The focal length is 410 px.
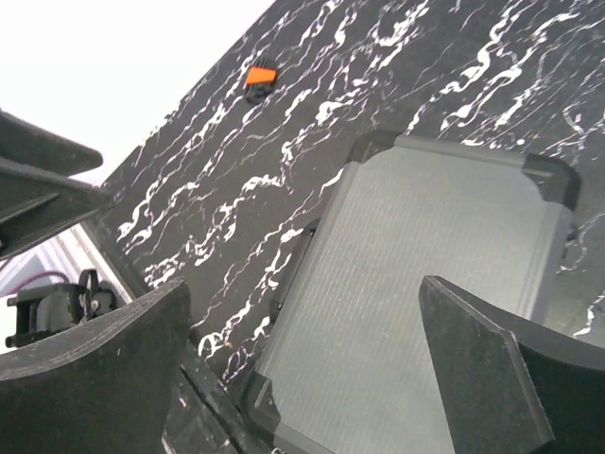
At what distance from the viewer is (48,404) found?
0.068 meters

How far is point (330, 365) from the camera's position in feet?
1.142

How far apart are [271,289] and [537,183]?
12.34 inches

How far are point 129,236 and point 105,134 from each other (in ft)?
0.649

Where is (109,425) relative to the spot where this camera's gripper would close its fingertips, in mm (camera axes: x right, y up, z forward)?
(-43, -22, -61)

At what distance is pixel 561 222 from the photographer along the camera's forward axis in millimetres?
326

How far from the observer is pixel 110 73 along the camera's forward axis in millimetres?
654

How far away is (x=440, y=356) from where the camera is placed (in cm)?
12.5

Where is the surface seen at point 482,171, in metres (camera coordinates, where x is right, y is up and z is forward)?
(0.162, 0.050, 0.363)

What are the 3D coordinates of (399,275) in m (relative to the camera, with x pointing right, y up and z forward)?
(0.085, -0.043, 0.356)

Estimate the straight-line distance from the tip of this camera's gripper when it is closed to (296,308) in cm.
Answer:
23.8

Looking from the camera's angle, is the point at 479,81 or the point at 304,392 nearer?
the point at 304,392

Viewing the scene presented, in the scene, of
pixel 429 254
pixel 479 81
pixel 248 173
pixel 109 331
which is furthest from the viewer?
pixel 248 173

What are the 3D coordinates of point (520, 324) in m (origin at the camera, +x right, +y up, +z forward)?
(0.051, -0.023, 0.093)

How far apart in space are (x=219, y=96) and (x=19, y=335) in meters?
0.448

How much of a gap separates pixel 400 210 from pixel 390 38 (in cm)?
34.3

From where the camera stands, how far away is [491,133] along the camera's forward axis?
1.583 ft

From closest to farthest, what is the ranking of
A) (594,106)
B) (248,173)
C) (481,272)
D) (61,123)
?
(481,272) → (594,106) → (248,173) → (61,123)

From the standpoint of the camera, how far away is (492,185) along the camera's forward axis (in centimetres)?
35.5

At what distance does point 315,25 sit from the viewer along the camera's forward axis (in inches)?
26.30

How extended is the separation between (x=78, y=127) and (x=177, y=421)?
0.482m

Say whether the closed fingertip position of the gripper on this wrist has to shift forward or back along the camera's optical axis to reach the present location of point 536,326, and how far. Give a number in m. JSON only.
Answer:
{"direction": "back", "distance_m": 0.058}

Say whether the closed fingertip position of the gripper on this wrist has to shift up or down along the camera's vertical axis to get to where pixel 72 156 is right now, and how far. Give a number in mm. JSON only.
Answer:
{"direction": "up", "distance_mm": 80}

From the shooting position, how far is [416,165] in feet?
1.279

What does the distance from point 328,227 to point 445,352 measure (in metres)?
0.283

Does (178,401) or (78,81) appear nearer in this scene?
(178,401)

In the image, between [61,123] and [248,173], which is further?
[61,123]
